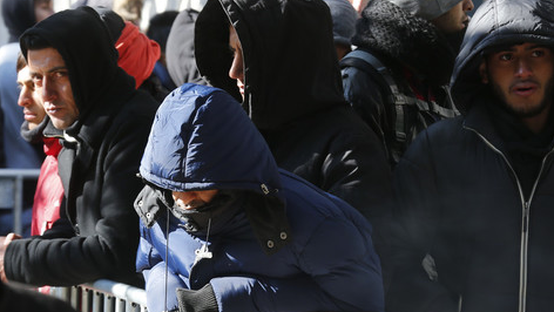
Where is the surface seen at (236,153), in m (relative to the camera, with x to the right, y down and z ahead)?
(-0.11, -0.01, 6.61)

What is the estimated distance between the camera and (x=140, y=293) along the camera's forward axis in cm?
746

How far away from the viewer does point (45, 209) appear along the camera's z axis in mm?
9084

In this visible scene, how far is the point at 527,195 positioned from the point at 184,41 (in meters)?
4.55

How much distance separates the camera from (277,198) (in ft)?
21.6

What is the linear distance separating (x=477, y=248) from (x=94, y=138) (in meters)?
1.51

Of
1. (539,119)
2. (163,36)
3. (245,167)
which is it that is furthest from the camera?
(163,36)

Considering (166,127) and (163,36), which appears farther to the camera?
(163,36)

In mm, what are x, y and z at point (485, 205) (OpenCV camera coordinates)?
(611, 146, 7382)

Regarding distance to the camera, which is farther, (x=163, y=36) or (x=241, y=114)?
(x=163, y=36)

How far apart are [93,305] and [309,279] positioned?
1.75 meters

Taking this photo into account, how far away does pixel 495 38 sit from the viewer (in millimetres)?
7674

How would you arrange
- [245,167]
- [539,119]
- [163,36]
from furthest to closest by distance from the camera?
[163,36] > [539,119] > [245,167]

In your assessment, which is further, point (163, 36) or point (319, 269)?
point (163, 36)

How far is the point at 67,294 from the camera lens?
28.5 ft

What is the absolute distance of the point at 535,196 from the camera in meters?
7.34

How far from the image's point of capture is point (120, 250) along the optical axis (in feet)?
26.1

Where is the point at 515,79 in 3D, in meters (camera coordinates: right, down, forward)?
(0.74, -0.24, 7.77)

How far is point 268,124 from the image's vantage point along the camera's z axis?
7799 mm

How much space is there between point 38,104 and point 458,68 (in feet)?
7.47

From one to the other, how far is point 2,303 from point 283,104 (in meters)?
3.73

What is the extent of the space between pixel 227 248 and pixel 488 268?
0.94 metres

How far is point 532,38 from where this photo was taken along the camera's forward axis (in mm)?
7661
